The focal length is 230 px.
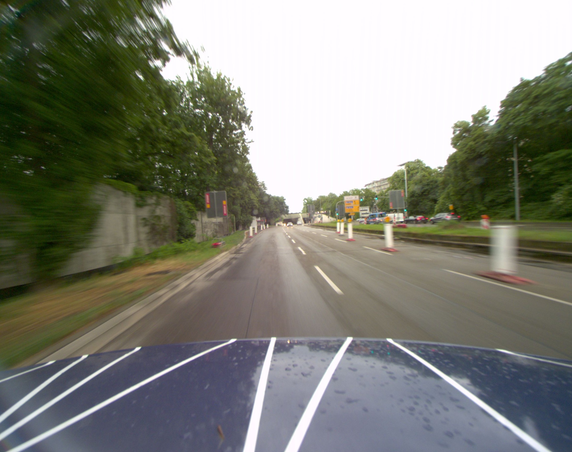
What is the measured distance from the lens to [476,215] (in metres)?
35.0

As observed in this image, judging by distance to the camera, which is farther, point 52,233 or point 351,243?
point 351,243

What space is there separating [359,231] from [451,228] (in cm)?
1090

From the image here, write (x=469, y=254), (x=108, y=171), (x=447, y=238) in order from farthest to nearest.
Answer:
(x=447, y=238) → (x=469, y=254) → (x=108, y=171)

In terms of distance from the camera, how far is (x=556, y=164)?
25.5 metres

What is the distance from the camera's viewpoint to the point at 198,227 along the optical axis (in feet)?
89.3

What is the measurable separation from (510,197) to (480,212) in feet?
12.3

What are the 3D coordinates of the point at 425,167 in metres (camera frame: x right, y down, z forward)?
(42.01, -17.78, 71.14)

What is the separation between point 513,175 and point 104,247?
165ft

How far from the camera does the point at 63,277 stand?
5452 millimetres

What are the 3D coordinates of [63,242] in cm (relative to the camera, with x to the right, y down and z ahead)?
(-528, 39, 505)

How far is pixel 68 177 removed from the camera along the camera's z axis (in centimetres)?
499

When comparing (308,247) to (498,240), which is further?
(308,247)

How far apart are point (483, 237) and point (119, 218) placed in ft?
58.2

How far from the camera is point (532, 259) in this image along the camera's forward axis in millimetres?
8265

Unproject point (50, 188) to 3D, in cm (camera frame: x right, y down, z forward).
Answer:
(-569, -89, 513)

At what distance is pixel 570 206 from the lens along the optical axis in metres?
22.7

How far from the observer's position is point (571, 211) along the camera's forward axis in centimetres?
2272

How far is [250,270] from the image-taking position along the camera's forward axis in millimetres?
8201

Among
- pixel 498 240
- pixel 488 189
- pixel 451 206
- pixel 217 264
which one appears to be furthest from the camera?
pixel 451 206

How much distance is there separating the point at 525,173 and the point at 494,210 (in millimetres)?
7141

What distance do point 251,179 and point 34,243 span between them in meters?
26.9
